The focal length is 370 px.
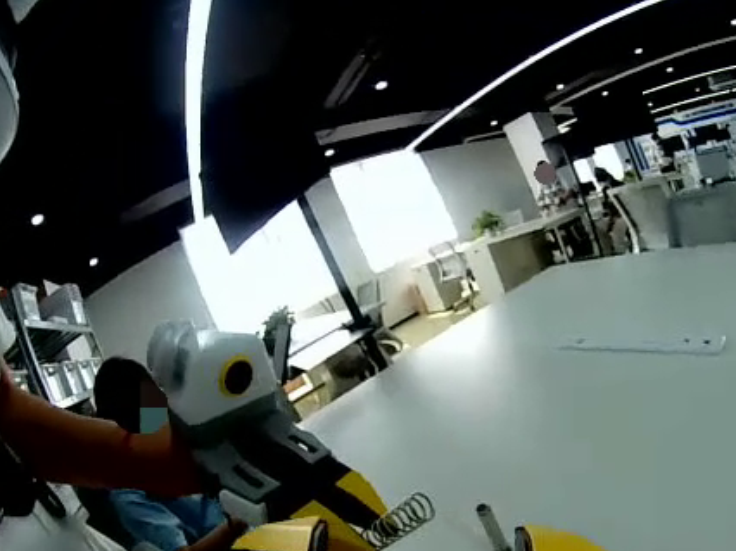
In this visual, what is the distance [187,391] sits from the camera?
0.645ft

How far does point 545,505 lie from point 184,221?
4865 millimetres

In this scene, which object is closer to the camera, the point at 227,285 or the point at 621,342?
the point at 621,342

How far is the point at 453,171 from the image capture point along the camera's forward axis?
18.736ft

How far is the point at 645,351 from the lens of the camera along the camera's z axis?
15.84 inches

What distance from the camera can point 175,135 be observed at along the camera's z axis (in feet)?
9.652

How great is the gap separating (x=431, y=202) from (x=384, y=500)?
17.646 ft

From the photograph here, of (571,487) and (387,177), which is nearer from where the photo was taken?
(571,487)

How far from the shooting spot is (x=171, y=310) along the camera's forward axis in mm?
4031

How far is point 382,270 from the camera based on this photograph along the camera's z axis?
5.079 m

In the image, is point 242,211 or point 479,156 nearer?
point 242,211

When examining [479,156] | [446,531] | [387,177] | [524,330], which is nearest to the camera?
[446,531]

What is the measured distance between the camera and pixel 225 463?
189 millimetres

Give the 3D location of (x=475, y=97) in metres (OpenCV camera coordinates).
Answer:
(1.340, -2.465, 4.383)

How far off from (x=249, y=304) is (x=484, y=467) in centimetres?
428.6

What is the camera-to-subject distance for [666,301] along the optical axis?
0.508 m

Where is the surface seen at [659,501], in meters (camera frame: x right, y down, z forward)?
(0.229, 0.167, 0.178)

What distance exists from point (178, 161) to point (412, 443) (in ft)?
12.405

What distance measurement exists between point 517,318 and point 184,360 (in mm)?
770

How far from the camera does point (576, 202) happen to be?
389.1 cm

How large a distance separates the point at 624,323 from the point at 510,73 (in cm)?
435.2

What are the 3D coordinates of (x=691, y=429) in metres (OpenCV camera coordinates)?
(0.309, 0.129, 0.224)

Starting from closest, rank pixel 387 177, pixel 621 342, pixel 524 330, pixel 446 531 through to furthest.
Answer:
pixel 446 531, pixel 621 342, pixel 524 330, pixel 387 177
